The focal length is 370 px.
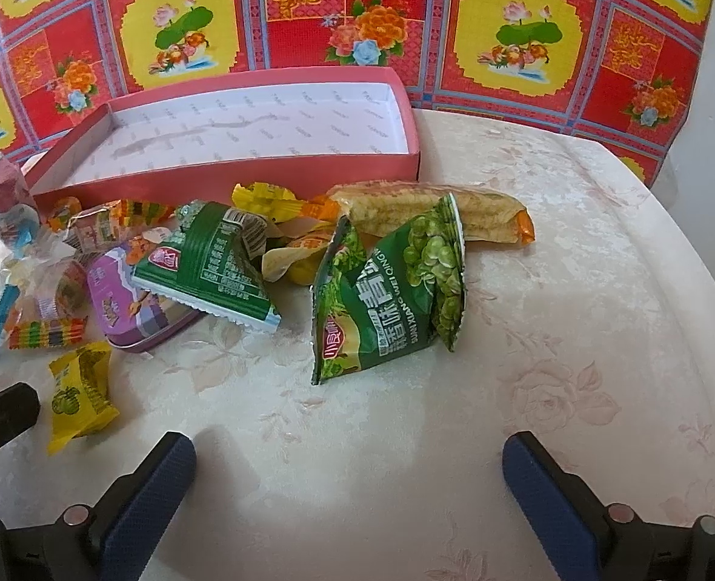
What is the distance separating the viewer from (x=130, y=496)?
0.066 meters

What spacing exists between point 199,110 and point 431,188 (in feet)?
0.840

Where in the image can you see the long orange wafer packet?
(425, 202)

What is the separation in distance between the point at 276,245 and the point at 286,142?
127mm

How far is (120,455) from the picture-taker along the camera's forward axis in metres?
0.102

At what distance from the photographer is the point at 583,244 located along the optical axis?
17.6 cm

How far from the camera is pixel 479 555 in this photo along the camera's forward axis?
8.6 centimetres

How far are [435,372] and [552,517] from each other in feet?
0.219

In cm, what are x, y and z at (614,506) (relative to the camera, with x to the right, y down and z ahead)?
(6.0, 4.7, 6.0)

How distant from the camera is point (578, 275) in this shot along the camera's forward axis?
0.161 meters

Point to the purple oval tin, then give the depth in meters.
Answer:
(131, 302), 0.126 meters

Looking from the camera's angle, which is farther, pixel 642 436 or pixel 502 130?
pixel 502 130

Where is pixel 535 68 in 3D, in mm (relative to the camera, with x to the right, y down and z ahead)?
(157, -202, 262)

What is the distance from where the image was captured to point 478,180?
21.6 centimetres

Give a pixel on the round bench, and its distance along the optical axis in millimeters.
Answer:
[561, 297], 152 millimeters

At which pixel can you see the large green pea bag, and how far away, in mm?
(392,297), 114 mm

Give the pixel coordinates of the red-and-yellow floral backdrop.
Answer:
[349, 0]

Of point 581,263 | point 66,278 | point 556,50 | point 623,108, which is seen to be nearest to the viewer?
point 66,278

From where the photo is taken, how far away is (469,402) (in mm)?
120

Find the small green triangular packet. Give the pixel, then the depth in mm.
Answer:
[206,272], 118 mm

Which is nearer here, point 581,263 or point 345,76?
point 581,263

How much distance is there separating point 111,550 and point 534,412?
13.3 centimetres

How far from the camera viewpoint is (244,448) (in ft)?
0.355
